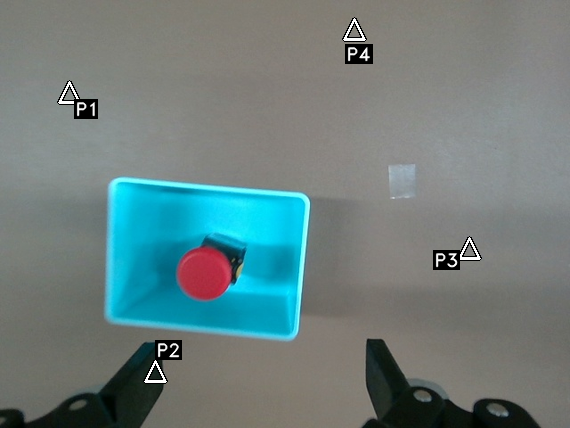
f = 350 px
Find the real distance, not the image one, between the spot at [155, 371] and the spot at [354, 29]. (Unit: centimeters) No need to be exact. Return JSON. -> {"answer_cm": 30}
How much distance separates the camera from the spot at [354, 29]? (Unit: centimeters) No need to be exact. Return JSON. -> {"answer_cm": 30}
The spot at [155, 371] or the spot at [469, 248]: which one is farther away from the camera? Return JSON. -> {"answer": "spot at [469, 248]"}
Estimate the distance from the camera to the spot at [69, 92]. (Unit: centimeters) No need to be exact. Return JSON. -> {"answer_cm": 31}
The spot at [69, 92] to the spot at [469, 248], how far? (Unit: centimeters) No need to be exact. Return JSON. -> {"answer_cm": 39}
